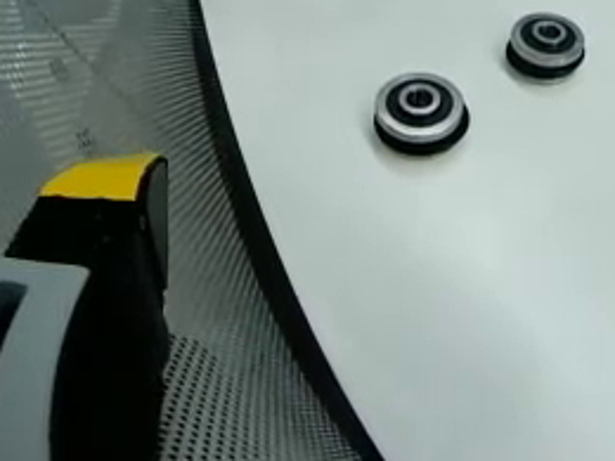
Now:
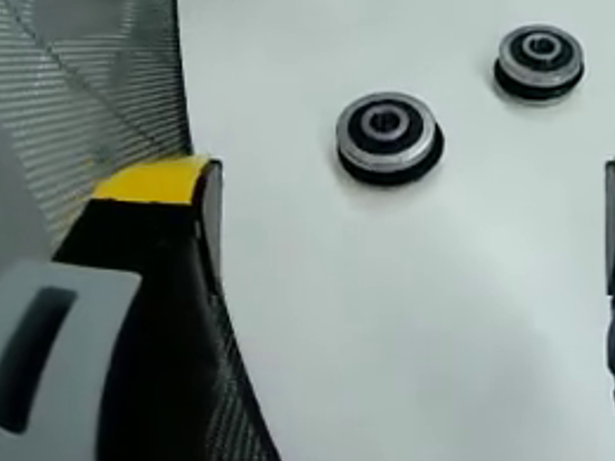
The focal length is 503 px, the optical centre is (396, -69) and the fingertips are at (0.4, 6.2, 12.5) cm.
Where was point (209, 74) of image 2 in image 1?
[240, 55]
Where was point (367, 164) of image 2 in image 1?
[404, 136]
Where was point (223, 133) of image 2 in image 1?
[263, 109]
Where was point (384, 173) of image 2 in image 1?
[419, 144]
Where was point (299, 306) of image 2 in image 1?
[354, 264]
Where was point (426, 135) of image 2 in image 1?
[456, 111]
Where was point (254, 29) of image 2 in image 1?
[273, 12]
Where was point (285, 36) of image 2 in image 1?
[309, 20]
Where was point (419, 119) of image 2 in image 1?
[449, 96]
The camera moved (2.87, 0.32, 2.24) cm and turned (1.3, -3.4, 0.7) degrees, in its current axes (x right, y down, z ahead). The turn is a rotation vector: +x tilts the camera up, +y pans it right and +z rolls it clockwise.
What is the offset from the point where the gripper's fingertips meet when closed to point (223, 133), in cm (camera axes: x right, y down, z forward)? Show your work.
Match in image 1: (263, 109)
Lens distortion: too large to triangulate
Depth by eye ≈ 21.5 cm
Right of the camera ≈ -8.2 cm
Down from the camera ≈ 9.6 cm
Offset = (right, down, depth) - fingertips = (-8.2, 9.6, 21.5) - (0.4, 6.2, 12.5) = (-8.6, 3.4, 9.0) cm
Between the fingers? no
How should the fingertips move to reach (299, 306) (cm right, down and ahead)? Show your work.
Match in image 1: (354, 264)
Lens distortion: too large to triangulate
Depth by eye ≈ 13.9 cm
Right of the camera ≈ -3.4 cm
Down from the camera ≈ 13.3 cm
Offset = (right, down, depth) - fingertips = (-3.4, 13.3, 13.9) - (0.4, 6.2, 12.5) = (-3.8, 7.1, 1.4) cm
Between the fingers? no
